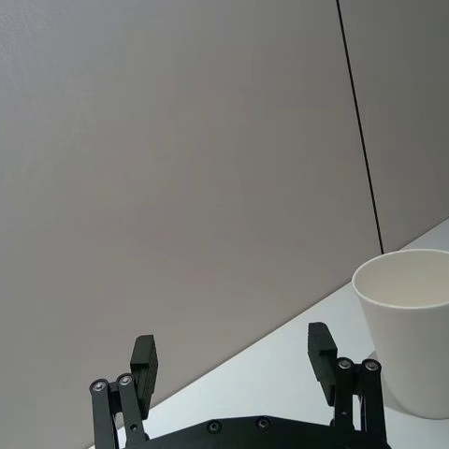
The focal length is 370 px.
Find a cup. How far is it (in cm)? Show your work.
Position in the image: (418, 294)
Opposite edges: (407, 411), (418, 249)
Span in the image = √((418 − 407)² + (411 − 249)²) = 162 px
True span ≈ 12.8 cm
Distance from the camera = focal length × true span ÷ span in the image = 370 × 12.8 ÷ 162 = 29.2 cm
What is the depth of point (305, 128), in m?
0.437
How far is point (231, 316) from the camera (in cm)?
41.5
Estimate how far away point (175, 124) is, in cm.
36.2
